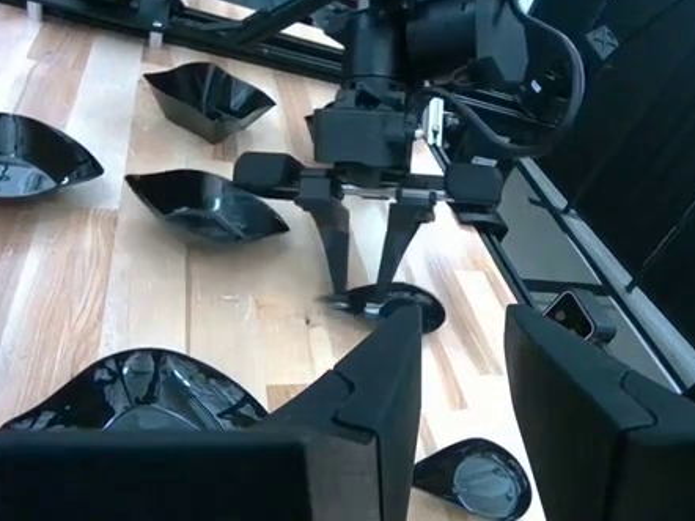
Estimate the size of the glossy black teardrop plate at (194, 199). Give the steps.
Physical size ≈ 11.2 cm
Opposite edges: (127, 179), (285, 232)
Apparent size = sqrt((285 - 127)^2 + (232 - 179)^2) = 167 px
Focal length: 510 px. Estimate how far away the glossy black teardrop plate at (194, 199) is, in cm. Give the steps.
Depth = focal length * physical size / apparent size = 510 * 11.2 / 167 = 34.2 cm
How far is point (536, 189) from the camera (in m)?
2.711
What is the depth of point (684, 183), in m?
2.069
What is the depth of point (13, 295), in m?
0.282
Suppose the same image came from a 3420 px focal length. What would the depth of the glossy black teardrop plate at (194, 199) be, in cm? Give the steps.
Depth = focal length * physical size / apparent size = 3420 * 11.2 / 167 = 229.4 cm
